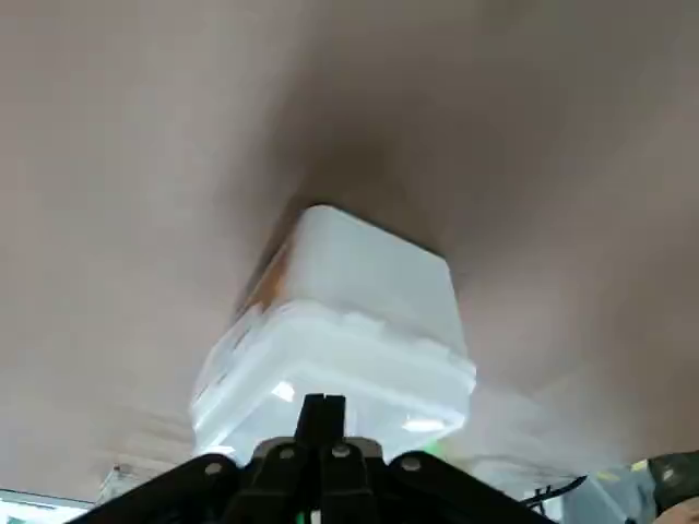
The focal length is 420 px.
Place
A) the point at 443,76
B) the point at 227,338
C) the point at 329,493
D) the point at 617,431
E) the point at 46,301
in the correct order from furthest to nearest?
the point at 617,431 → the point at 46,301 → the point at 227,338 → the point at 443,76 → the point at 329,493

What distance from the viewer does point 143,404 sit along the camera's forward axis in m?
0.62

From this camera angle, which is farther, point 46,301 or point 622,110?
point 46,301

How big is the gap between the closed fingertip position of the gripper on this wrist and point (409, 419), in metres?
0.13

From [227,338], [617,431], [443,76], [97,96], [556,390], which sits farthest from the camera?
[617,431]

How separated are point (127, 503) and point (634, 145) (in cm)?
32.1

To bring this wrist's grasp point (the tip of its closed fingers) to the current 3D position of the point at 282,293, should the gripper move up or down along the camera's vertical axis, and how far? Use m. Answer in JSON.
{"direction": "up", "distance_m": 0.036}

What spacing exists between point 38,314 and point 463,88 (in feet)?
1.59

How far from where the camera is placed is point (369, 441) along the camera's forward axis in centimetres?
13.1

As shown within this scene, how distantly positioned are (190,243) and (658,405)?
586mm

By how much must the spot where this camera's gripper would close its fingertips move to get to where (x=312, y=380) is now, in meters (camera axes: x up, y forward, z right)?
(-0.011, 0.081, -0.013)

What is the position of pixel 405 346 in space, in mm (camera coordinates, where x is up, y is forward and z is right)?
(-51, 263, 34)

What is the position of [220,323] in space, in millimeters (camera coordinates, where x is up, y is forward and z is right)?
(-64, 450, -139)

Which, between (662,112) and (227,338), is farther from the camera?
(227,338)

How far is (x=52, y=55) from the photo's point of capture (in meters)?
0.25

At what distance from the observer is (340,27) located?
0.23 meters

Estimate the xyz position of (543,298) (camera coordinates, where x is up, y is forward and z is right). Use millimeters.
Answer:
(-32, 389, 178)

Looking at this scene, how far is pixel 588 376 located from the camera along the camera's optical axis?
486mm

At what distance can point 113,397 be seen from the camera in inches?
23.91

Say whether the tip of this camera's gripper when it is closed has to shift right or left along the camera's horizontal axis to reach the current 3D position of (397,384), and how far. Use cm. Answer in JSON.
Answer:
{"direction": "right", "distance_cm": 3.6}

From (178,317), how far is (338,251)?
0.24m

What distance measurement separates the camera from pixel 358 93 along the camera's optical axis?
0.26m

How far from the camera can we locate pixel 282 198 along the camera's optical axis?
1.054ft

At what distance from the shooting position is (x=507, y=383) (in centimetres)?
51.1

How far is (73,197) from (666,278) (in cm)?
49.7

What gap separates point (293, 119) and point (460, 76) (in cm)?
10.6

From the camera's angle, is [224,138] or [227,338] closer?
[224,138]
